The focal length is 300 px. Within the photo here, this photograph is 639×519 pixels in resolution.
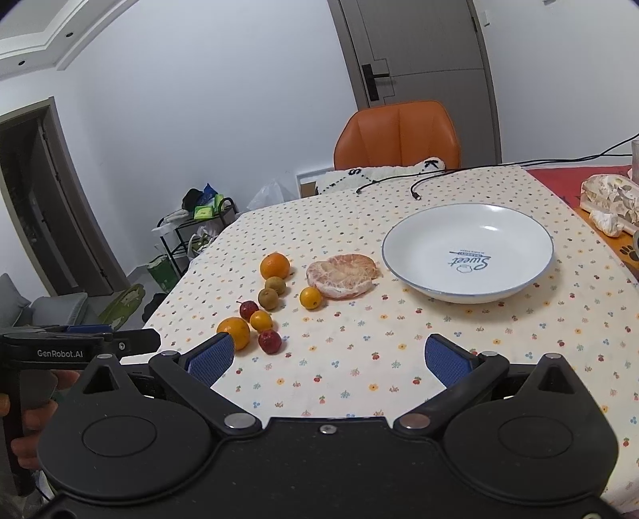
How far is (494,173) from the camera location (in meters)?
0.572

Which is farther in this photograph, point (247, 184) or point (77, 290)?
point (77, 290)

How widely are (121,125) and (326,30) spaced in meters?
1.761

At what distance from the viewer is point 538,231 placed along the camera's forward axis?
0.974 ft

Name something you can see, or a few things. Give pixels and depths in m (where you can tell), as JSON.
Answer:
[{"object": "empty white plate", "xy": [415, 279]}, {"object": "peeled pomelo", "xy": [342, 275], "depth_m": 0.364}]

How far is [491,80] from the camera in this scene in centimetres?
138.7

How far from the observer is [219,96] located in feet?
5.527

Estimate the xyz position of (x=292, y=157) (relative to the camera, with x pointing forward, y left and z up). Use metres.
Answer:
(1.880, 0.238, 0.701)

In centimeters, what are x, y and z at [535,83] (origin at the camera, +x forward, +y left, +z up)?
(94.1, -96.0, 83.8)

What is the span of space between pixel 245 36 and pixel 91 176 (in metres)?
1.879

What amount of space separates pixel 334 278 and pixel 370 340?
0.331 feet

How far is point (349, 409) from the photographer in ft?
0.733

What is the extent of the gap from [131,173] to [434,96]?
2.387 metres

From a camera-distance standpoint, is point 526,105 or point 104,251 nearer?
point 526,105

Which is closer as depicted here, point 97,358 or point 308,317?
point 97,358

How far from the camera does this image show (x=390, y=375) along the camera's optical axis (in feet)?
0.794

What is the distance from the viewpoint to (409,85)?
152.1cm

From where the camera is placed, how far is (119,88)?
5.382 feet
